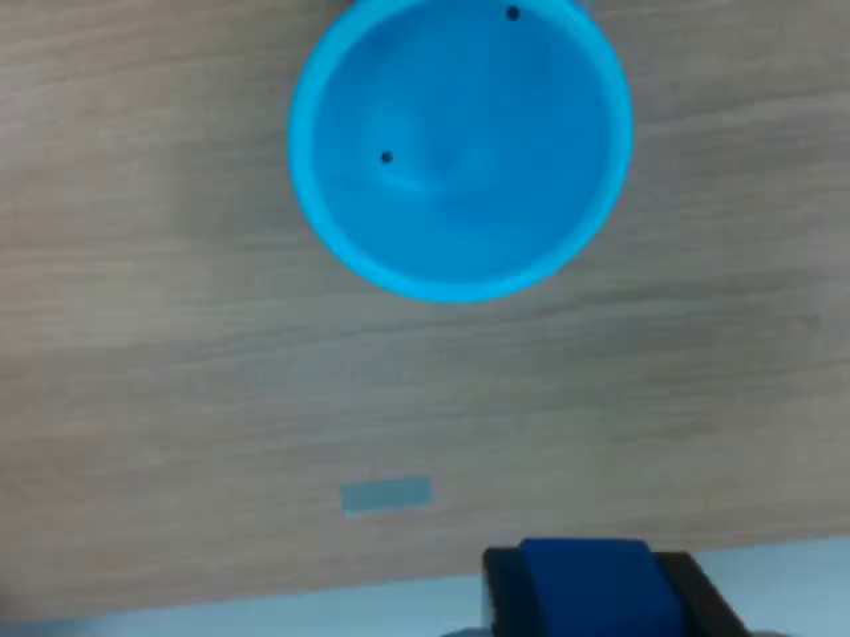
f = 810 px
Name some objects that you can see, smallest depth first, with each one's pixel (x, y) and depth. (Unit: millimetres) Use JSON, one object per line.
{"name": "blue plastic bowl", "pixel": [453, 150], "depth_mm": 308}
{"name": "blue tape strip", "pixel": [403, 493], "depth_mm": 410}

